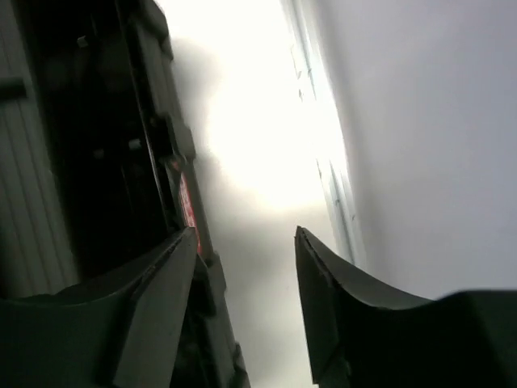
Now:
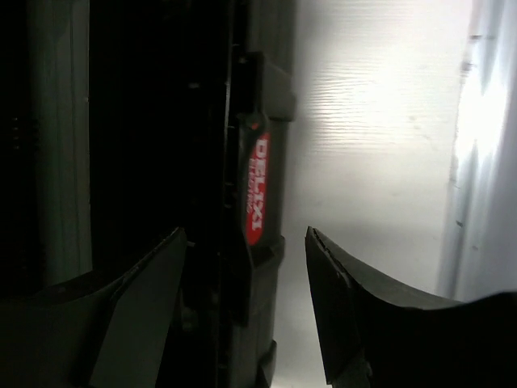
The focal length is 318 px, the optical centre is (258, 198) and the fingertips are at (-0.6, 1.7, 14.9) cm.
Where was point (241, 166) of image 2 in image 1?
[174, 195]
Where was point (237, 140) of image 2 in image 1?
[166, 176]
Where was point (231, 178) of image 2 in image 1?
[169, 206]
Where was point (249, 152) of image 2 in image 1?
[177, 185]
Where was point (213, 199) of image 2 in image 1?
[161, 226]
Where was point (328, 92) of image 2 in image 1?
[212, 135]
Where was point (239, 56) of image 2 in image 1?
[149, 117]
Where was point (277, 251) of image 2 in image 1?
[215, 261]
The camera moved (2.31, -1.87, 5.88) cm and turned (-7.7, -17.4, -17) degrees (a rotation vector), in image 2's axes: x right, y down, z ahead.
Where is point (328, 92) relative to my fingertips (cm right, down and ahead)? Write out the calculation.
Match in image 1: (212, 135)
Lens distortion: small
Without the rotation = (212, 135) rotated by (7.7, 17.4, 17) degrees = (336, 92)
Parallax in x = 336 - 328 = 8 px, too small to triangulate
Depth ≈ 31.6 cm
Right of the camera = (x - centre x) × depth / focal length = (328 - 258) × 31.6 / 318 = 7.0 cm
Down from the camera = (y - centre y) × depth / focal length = (92 - 198) × 31.6 / 318 = -10.5 cm
From the fingertips = (right, down, depth) - fingertips = (7.0, -10.5, 31.6) - (-0.6, 1.7, 14.9) = (7.6, -12.2, 16.7) cm
Between the fingers? no
